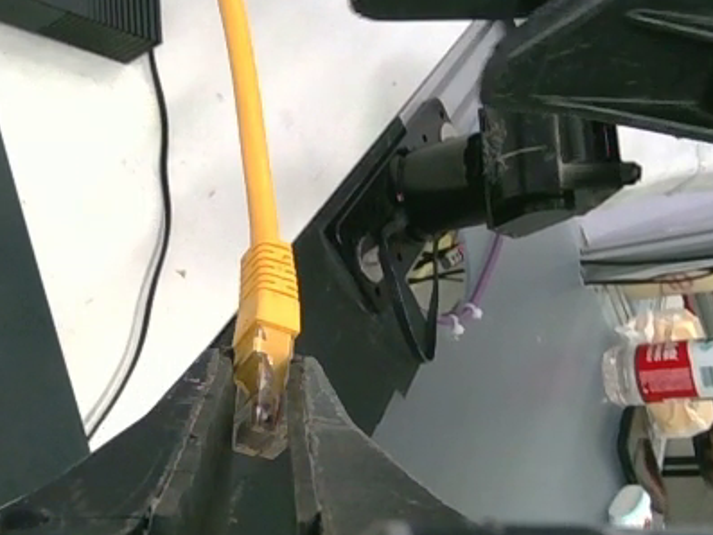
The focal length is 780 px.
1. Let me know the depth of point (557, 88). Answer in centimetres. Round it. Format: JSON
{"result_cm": 18}
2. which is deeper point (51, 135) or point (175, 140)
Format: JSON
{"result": "point (175, 140)"}
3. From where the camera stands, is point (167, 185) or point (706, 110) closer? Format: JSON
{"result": "point (706, 110)"}
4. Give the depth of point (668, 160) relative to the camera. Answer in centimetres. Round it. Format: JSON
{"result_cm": 47}
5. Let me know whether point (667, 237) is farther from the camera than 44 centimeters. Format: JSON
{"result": true}
